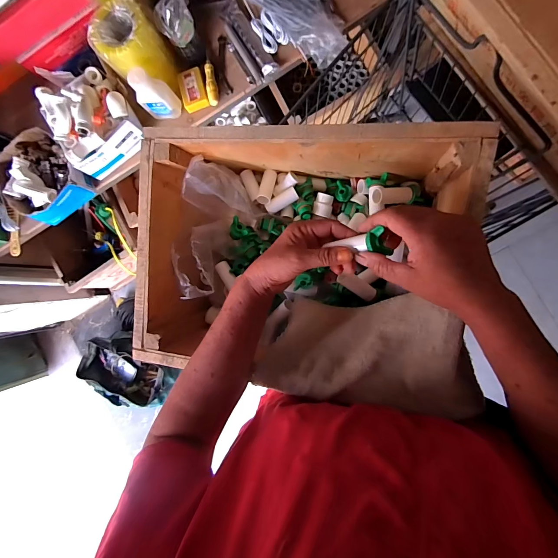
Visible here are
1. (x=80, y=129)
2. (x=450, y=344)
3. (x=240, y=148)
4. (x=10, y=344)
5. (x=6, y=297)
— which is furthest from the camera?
(x=10, y=344)

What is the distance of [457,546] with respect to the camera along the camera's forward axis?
19.7 centimetres

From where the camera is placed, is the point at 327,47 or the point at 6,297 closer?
the point at 327,47

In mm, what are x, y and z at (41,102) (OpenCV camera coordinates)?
(-596, -443, 800)

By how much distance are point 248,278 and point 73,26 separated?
0.99m

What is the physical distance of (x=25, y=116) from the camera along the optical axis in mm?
978

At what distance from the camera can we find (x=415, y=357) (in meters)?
0.35

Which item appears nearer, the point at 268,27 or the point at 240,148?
the point at 240,148

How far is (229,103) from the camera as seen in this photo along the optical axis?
86.0 centimetres

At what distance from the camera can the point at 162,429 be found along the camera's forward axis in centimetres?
35.3

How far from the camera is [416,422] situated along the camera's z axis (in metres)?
0.30

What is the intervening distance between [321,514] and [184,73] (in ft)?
3.24

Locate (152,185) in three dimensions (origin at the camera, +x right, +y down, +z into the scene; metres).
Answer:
(-0.166, -0.124, 0.421)

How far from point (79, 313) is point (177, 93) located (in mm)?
1200

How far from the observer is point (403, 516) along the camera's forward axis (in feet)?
0.70

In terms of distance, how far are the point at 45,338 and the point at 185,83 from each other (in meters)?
1.43

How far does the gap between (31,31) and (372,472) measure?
1246mm

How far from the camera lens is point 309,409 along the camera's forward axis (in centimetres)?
31.9

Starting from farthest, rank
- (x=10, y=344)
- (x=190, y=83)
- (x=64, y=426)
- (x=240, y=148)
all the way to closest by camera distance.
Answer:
(x=64, y=426), (x=10, y=344), (x=190, y=83), (x=240, y=148)

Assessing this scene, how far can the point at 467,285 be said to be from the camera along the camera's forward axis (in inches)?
10.90

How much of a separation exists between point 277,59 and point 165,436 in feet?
2.95

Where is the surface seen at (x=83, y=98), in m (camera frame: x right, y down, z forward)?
(-0.476, -0.440, 0.780)

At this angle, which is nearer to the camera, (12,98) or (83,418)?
(12,98)
